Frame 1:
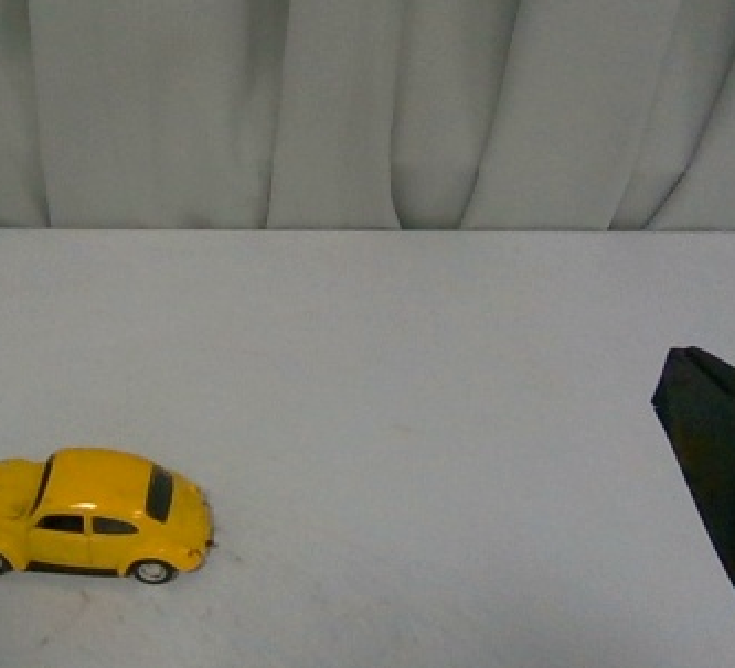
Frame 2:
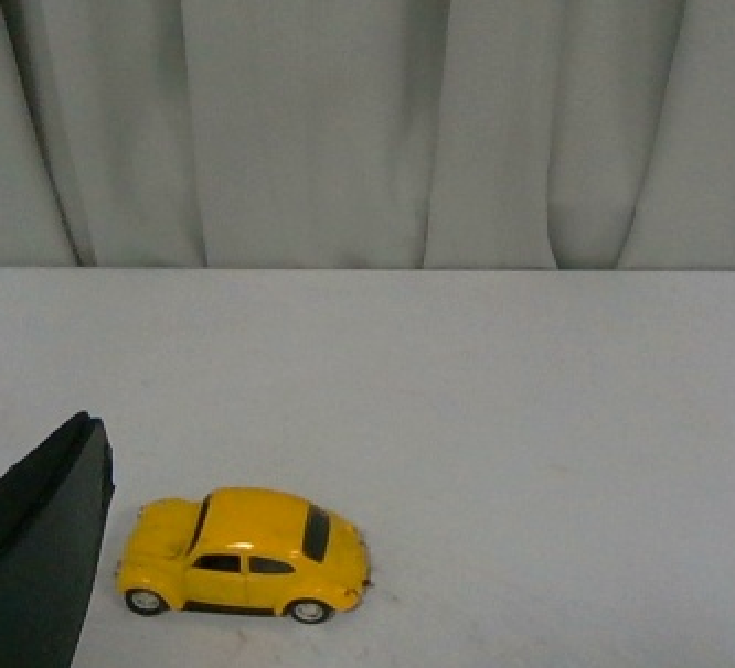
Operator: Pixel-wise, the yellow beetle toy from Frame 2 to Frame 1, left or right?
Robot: left
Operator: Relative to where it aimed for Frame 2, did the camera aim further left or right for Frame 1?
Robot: right
